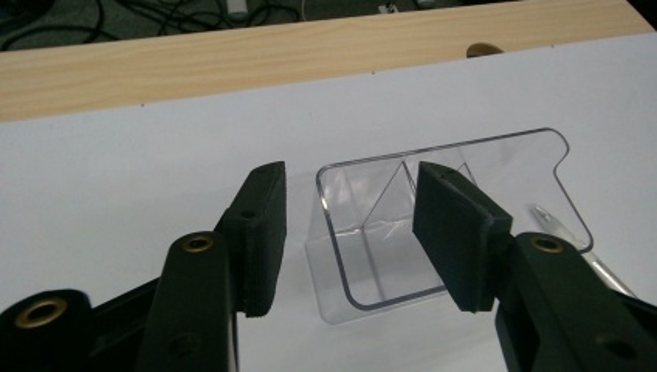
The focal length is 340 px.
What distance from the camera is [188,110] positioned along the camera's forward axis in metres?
0.27

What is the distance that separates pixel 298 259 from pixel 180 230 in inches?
3.21

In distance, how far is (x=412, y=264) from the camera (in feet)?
0.76

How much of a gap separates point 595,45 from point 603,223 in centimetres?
21.1

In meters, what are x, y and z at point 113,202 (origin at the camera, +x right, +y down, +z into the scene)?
(-0.145, 0.011, 0.227)

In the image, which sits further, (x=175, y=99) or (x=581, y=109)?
(x=581, y=109)

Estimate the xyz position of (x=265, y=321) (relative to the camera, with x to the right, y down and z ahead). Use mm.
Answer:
(-38, 84, 207)

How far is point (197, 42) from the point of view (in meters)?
0.32

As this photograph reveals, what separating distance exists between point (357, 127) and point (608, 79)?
27.1cm

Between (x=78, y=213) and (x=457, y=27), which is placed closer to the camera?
(x=78, y=213)

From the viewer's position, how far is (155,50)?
1.012 ft

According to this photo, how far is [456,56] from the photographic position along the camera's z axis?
35.2 centimetres

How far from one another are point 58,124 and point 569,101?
0.44 metres

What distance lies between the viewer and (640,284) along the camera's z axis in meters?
0.24

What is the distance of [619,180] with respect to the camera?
0.928 feet

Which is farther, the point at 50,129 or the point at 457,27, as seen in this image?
the point at 457,27

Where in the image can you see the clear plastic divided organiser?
[395,245]

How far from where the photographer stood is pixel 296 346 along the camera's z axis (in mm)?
202
